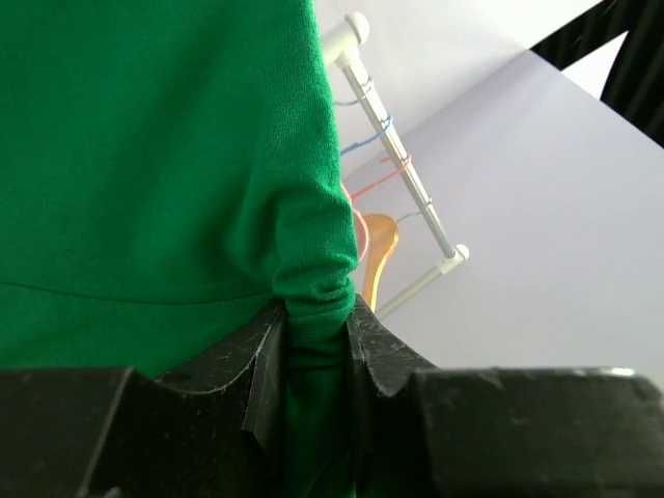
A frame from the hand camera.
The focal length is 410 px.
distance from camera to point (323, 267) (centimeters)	10.6
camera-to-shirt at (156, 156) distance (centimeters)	12.2
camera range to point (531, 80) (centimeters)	86.1
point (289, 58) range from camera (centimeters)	10.0
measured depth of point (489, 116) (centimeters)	86.4
